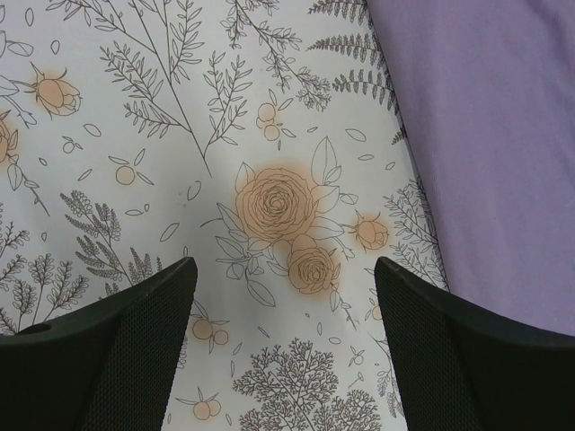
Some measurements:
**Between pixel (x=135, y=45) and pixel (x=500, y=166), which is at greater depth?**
pixel (x=500, y=166)

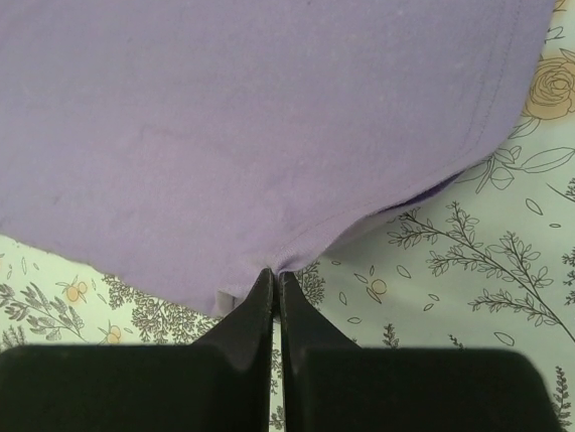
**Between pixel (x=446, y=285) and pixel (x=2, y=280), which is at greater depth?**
pixel (x=2, y=280)

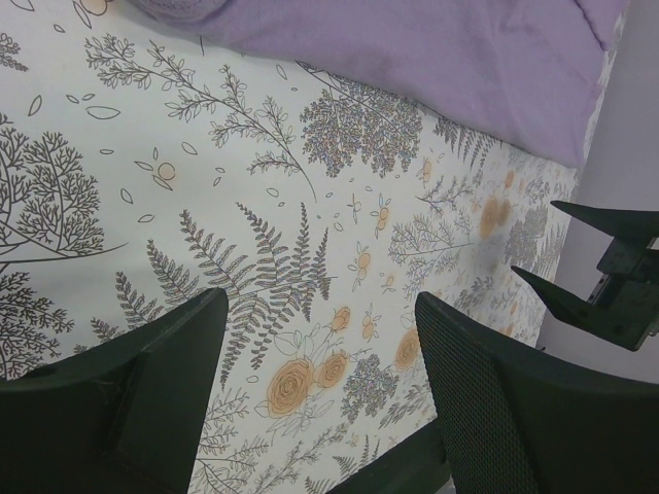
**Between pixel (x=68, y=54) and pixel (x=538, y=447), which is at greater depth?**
pixel (x=68, y=54)

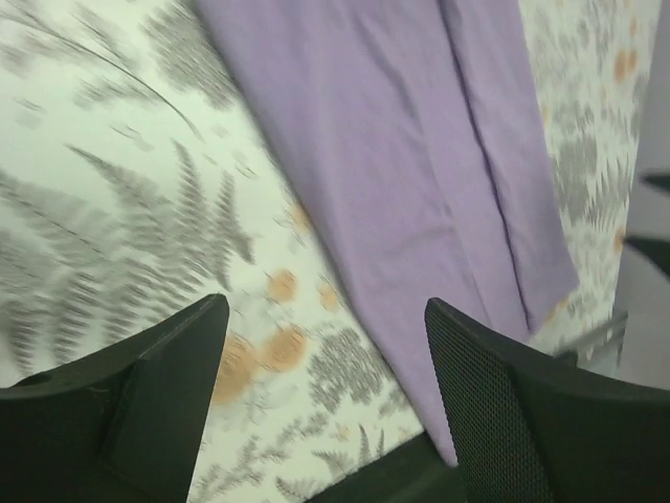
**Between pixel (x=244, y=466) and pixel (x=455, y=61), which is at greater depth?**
pixel (x=455, y=61)

